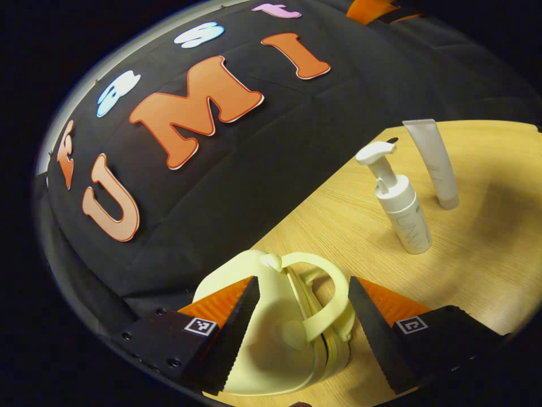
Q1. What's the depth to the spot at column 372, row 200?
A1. 41.0cm

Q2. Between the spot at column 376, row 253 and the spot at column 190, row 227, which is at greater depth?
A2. The spot at column 190, row 227

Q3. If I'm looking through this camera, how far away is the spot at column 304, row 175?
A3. 68.2cm

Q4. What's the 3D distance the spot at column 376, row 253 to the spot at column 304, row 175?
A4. 46.6cm

